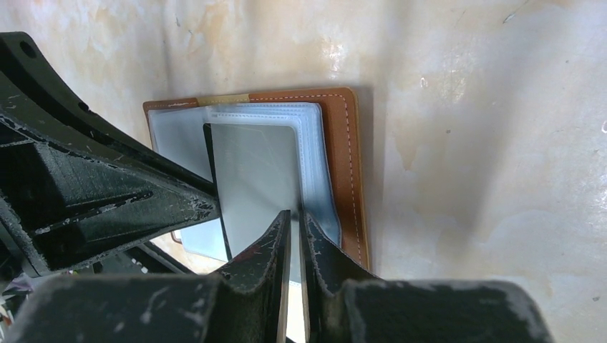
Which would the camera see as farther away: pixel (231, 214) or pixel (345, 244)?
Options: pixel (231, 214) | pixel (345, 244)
pixel (231, 214)

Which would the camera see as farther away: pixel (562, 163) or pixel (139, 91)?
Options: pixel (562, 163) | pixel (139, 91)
pixel (139, 91)

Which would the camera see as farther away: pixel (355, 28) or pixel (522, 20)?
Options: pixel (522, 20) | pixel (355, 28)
pixel (355, 28)

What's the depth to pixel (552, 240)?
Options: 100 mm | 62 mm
100 mm

